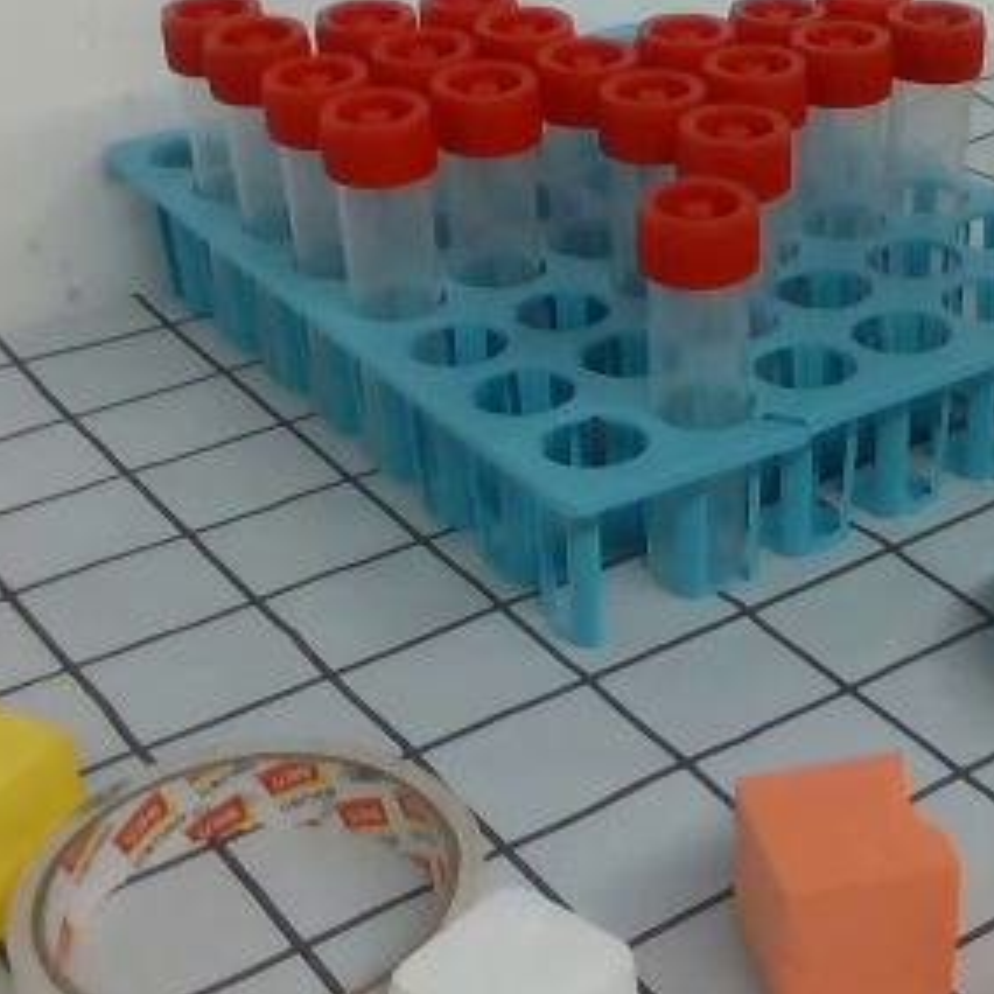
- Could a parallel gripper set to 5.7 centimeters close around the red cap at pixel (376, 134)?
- yes
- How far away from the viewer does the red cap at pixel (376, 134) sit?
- The camera is 54.6 centimeters from the red cap at pixel (376, 134).
